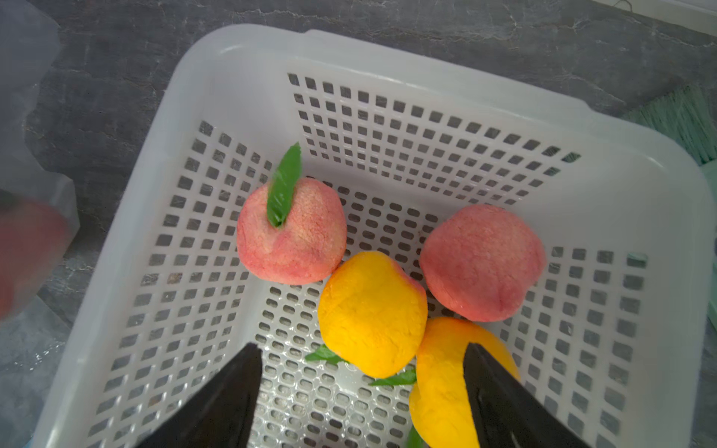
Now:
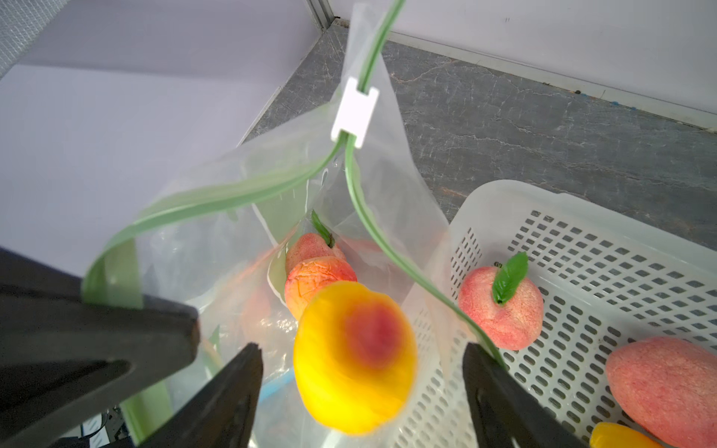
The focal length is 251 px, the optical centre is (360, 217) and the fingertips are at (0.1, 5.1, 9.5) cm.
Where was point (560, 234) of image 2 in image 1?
[336, 106]
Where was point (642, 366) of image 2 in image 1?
[442, 246]
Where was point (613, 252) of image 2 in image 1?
[395, 113]
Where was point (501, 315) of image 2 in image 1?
[280, 241]
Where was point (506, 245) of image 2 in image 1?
[306, 149]
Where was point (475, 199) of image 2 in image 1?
[195, 70]
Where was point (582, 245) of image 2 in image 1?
[363, 115]
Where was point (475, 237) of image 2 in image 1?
[238, 142]
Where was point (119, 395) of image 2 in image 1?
out of view
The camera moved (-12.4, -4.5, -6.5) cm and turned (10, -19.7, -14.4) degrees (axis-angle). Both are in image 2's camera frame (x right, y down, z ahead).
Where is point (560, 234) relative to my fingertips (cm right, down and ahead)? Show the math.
Match in image 1: (336, 106)
Lens distortion: small
With the camera's turn undone = (336, 106) rotated by (-10, 19.7, 14.4) degrees = (445, 160)
Disparity in x = 445 - 560 = -115 px
Pixels from centre = 445 - 360 = 85 px
Depth = (focal length · move right - pixels from centre · move ahead) / disparity = (251 · (-12.4) - 85 · (-6.5)) / (-115) = (-3112.4 - (-552.5)) / (-115) = -2559.9 / (-115) = 22.3 cm
Right of the camera = (x - centre x) · depth / focal length = (560 - 360) · 22.3 / 251 = 17.8 cm
Down from the camera = (y - centre y) · depth / focal length = (234 - 217) · 22.3 / 251 = 1.5 cm
From the fingertips = (right, down, depth) - fingertips = (17.8, 1.5, 22.3) - (0.1, 5.1, 9.5) = (17.7, -3.6, 12.8) cm
Between the fingers? no
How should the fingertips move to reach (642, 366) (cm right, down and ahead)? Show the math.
Match in image 1: (442, 246)
Lens distortion: small
With the camera's turn undone = (442, 246) rotated by (-10, 19.7, 14.4) degrees = (542, 340)
Disparity in x = 542 - 642 = -100 px
Pixels from centre = 542 - 360 = 182 px
Depth = (focal length · move right - pixels from centre · move ahead) / disparity = (251 · (-12.4) - 182 · (-6.5)) / (-100) = (-3112.4 - (-1183)) / (-100) = -1929.4 / (-100) = 19.3 cm
Right of the camera ≈ 21.7 cm
Down from the camera ≈ 10.7 cm
From the fingertips = (right, down, depth) - fingertips = (21.7, 10.7, 19.3) - (0.1, 5.1, 9.5) = (21.6, 5.6, 9.8) cm
Between the fingers? no
